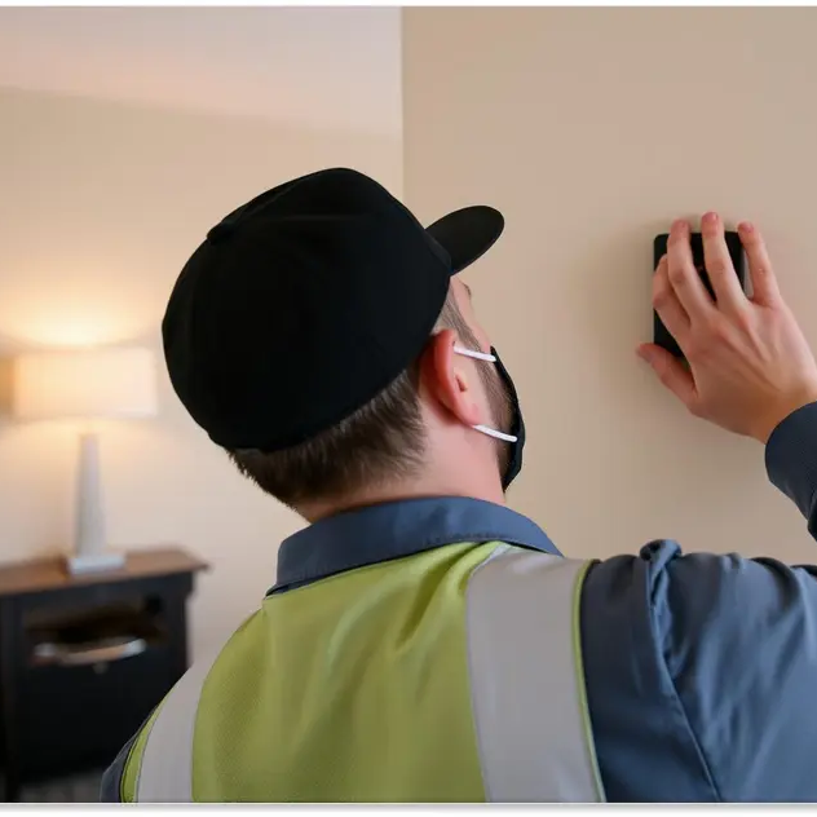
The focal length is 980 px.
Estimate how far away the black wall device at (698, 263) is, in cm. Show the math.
Opposite edges: (667, 234), (667, 352)
Actual size ≈ 9.1 cm
Apparent size = 352 - 234 = 118 px
Depth = focal length · actual size / apparent size = 980 · 9.1 / 118 = 75.6 cm
